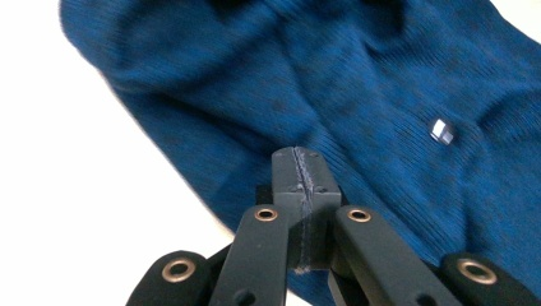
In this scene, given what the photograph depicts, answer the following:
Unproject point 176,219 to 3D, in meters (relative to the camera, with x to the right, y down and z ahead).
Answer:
(-0.044, 0.032, 0.130)

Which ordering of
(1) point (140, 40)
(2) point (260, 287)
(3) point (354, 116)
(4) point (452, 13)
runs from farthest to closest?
1. (4) point (452, 13)
2. (3) point (354, 116)
3. (1) point (140, 40)
4. (2) point (260, 287)

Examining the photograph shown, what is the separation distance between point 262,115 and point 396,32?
0.114 m

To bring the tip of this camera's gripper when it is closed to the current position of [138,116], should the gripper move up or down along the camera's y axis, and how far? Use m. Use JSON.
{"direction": "up", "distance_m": 0.025}

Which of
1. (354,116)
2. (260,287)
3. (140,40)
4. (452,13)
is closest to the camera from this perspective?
(260,287)

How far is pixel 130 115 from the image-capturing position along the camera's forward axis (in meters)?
0.139

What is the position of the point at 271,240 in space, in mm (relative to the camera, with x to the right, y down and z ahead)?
(0, 20, 62)

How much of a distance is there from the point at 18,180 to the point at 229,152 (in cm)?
10.0

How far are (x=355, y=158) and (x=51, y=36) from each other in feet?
0.549

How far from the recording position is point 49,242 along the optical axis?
121mm

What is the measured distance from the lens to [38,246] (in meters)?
0.120

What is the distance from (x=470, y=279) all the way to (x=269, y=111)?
0.081 m

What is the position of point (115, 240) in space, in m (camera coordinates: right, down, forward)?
(-0.070, 0.039, 0.125)

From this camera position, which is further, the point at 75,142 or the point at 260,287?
the point at 75,142

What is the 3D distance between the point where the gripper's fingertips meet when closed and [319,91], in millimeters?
41

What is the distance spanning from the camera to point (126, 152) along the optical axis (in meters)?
0.135

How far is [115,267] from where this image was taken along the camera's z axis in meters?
0.122

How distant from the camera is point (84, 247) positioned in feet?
0.401

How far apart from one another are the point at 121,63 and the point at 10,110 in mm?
79

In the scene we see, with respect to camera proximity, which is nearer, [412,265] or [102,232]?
[412,265]

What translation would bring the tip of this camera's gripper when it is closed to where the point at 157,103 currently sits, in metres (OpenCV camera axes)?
(-0.057, -0.028, 0.002)

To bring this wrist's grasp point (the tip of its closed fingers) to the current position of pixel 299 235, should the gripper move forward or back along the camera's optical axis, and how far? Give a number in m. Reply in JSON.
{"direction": "back", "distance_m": 0.034}

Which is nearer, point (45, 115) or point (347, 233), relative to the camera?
point (347, 233)

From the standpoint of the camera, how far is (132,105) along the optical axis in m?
0.138

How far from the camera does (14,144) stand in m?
0.129

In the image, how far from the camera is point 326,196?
7.7 cm
